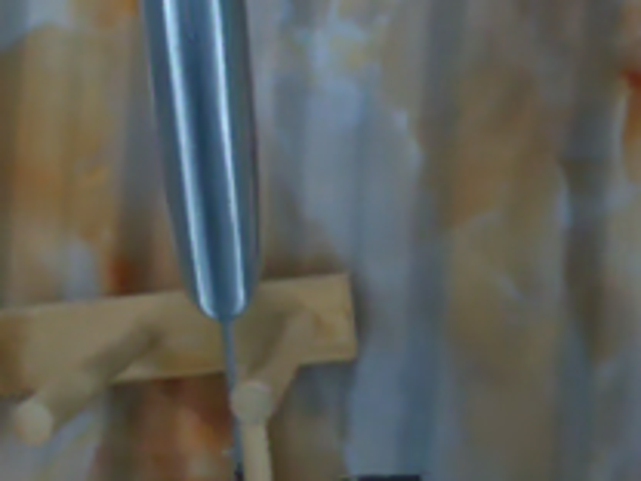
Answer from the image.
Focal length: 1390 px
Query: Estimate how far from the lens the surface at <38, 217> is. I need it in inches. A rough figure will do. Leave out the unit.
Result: 15
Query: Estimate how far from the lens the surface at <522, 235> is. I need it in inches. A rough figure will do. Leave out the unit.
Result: 14
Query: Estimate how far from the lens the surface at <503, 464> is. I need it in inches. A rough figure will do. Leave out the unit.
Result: 14
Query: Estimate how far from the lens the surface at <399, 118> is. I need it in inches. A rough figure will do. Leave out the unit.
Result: 14
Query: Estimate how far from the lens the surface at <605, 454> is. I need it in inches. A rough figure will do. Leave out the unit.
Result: 14
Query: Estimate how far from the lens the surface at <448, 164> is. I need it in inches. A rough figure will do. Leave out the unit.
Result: 14
